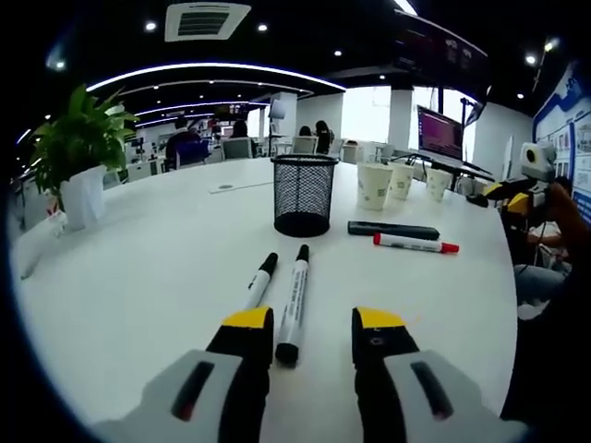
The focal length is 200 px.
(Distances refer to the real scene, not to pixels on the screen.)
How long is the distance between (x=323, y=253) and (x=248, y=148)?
255.8 cm

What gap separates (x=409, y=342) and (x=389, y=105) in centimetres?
542.8

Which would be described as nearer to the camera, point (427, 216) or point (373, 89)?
point (427, 216)

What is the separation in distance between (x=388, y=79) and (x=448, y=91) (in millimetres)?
1680

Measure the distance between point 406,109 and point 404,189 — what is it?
4796 mm

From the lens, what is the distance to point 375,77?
12.649 feet

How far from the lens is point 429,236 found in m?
0.254

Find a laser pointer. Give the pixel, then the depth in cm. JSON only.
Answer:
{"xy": [393, 230], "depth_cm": 25.7}

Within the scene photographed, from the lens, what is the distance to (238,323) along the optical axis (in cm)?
8.6

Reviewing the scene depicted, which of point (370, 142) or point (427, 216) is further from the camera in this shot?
point (370, 142)

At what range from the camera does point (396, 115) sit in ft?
13.031

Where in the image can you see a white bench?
[138, 277]

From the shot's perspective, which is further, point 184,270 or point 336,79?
point 336,79

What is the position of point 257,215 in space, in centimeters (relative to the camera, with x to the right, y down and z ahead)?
(-8.5, -1.4, 31.5)

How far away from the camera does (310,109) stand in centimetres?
555.2

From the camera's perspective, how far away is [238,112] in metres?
2.835

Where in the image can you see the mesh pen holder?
(303, 195)

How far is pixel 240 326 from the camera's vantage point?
3.32 inches

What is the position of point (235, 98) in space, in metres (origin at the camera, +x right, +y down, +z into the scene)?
(-2.478, -4.277, 5.290)

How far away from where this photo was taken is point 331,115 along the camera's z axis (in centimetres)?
514.2
